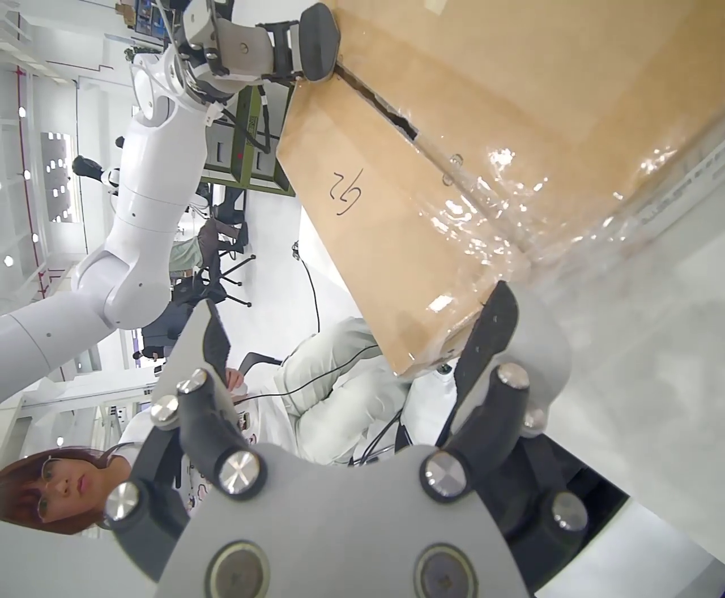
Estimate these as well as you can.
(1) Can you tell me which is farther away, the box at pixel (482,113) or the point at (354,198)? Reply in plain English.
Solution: Measured from the camera, the farther of the box at pixel (482,113) and the point at (354,198) is the point at (354,198).
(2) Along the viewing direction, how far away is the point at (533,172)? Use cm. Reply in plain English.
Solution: The range from the camera to the point at (533,172) is 11.0 cm.
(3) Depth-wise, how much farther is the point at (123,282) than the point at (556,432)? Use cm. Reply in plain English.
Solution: The camera's distance to the point at (123,282) is greater than its distance to the point at (556,432) by 13.4 cm.
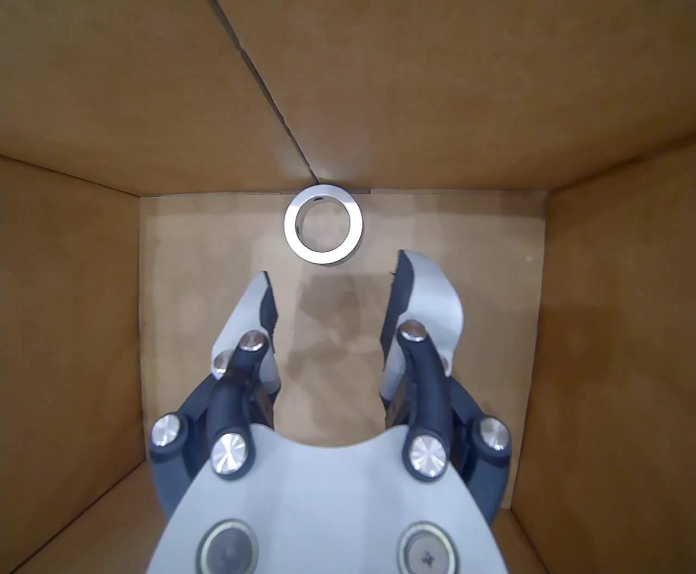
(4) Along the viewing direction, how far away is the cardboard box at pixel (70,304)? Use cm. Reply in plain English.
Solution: The range from the camera to the cardboard box at pixel (70,304) is 14.8 cm.
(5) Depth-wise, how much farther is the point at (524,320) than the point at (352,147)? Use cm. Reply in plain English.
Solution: The camera's distance to the point at (524,320) is greater than its distance to the point at (352,147) by 4.4 cm.
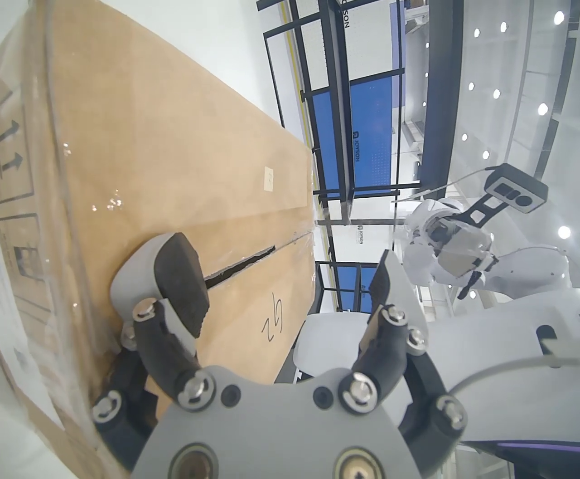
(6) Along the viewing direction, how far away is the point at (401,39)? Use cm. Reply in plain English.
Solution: The range from the camera to the point at (401,39) is 200.7 cm.
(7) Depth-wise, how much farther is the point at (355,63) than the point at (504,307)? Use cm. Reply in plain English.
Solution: The camera's distance to the point at (355,63) is greater than its distance to the point at (504,307) by 189.6 cm.
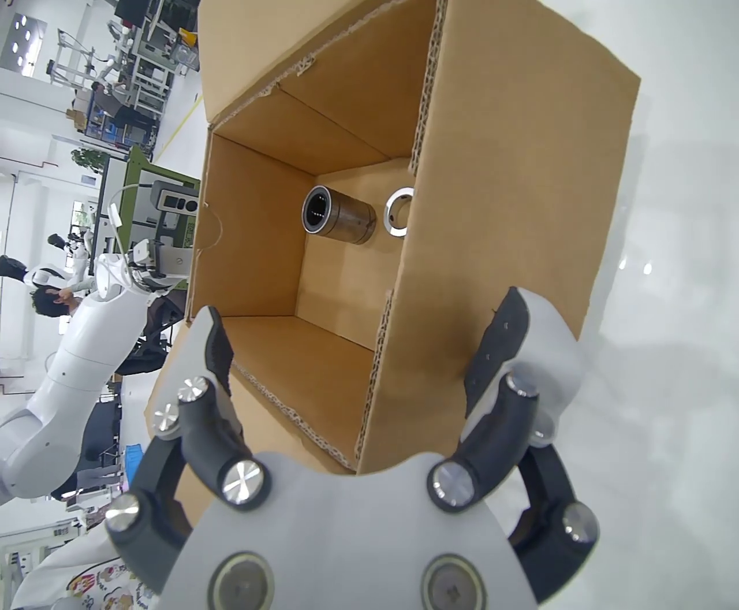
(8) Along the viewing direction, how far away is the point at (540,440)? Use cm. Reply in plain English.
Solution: The range from the camera to the point at (540,440) is 7.3 cm.
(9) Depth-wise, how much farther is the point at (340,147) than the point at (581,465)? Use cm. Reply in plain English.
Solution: The camera's distance to the point at (340,147) is greater than its distance to the point at (581,465) by 11.1 cm.
